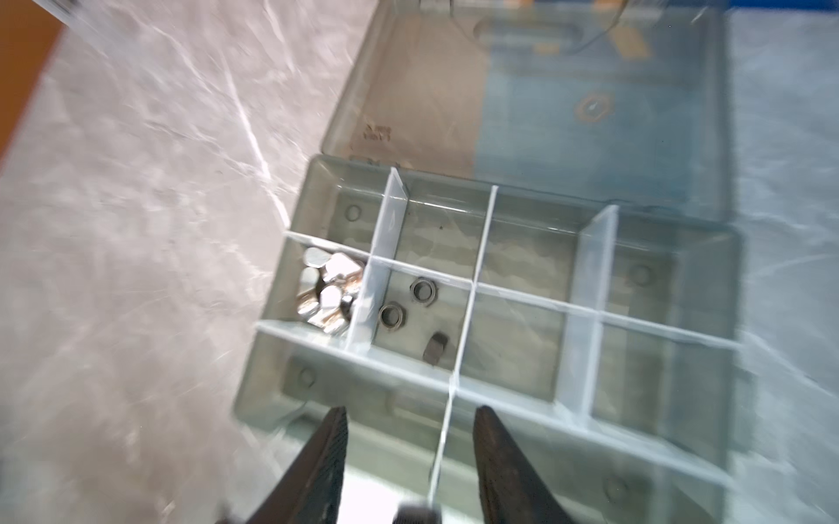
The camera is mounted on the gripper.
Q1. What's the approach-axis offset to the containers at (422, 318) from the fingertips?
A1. approximately 135 mm

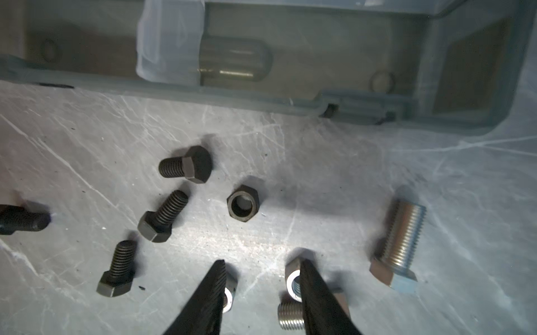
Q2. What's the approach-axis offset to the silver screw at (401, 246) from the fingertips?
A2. approximately 19 mm

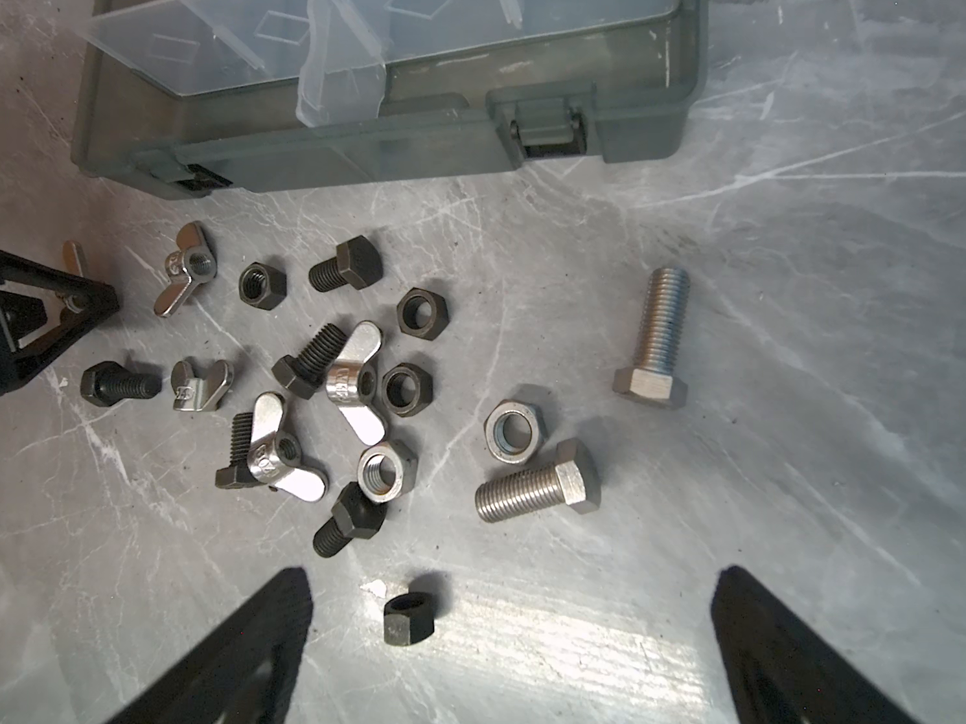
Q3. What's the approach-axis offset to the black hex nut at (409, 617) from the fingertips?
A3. approximately 49 mm

